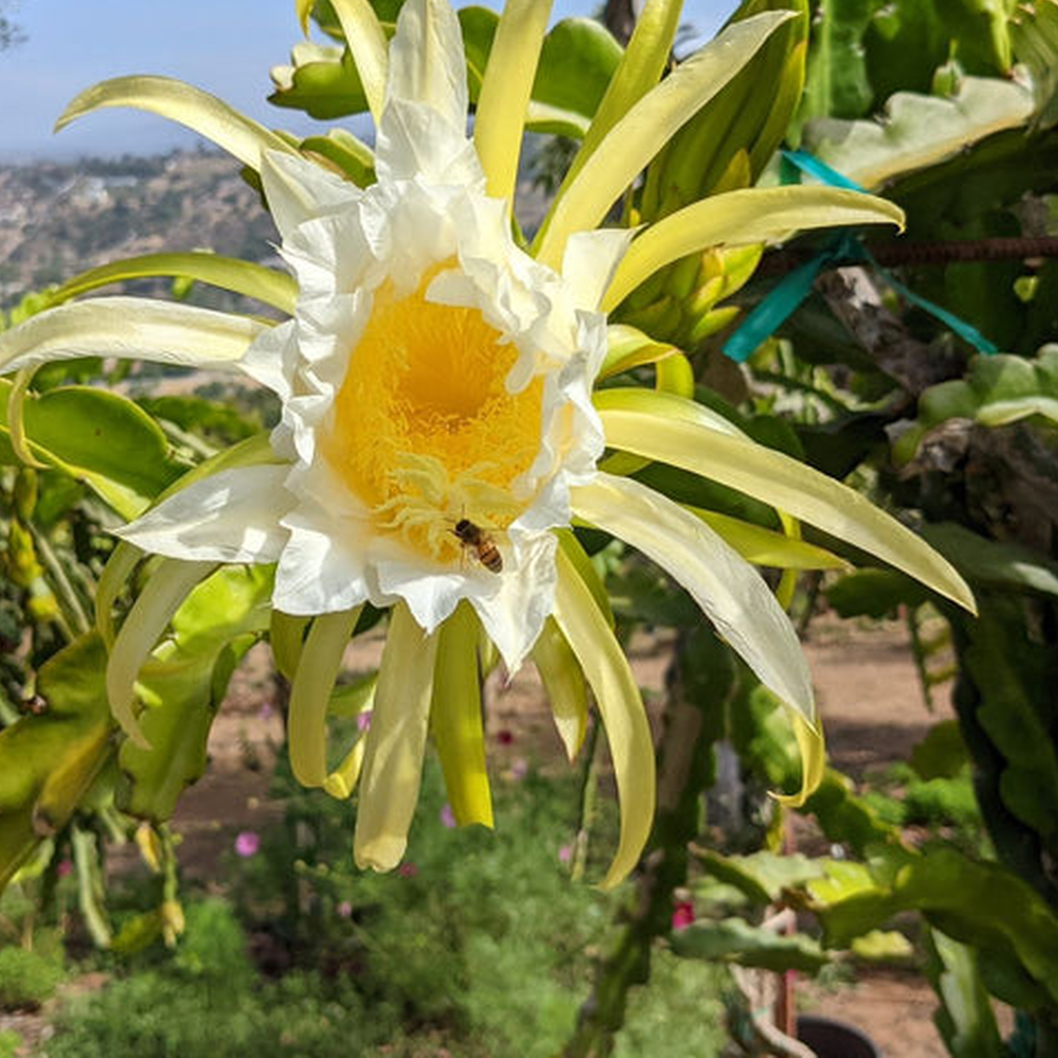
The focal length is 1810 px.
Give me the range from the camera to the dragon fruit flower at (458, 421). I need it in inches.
About 18.1 inches.
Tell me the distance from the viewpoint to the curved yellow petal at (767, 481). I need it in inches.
Maybe 17.5 inches.
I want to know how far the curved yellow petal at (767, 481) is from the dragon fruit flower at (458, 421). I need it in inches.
roughly 3.1 inches
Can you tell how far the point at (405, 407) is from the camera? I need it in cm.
I'd estimate 45.8 centimeters.
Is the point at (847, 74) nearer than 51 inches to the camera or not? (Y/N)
Y.
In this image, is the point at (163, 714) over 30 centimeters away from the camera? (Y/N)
Y.
